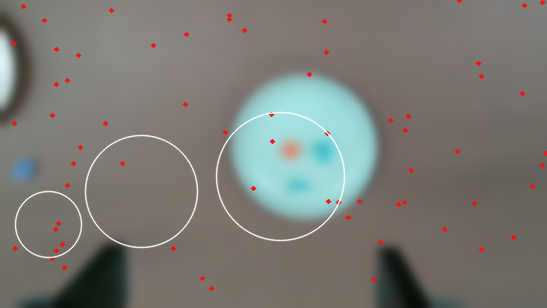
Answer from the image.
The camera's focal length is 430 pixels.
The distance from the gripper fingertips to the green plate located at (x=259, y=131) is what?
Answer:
44.9 cm
